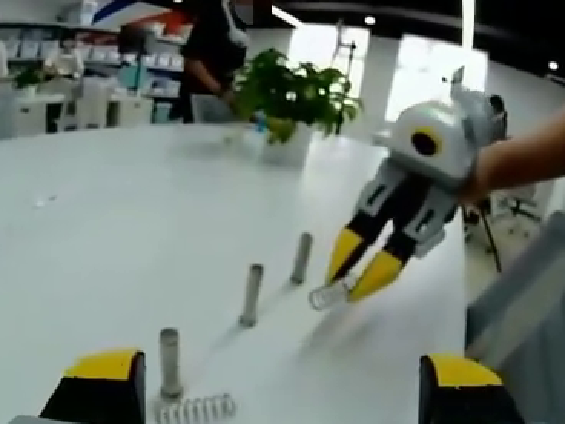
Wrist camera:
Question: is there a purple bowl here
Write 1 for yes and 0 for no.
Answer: 0

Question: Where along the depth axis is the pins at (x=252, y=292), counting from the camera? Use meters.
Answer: 0.26 m

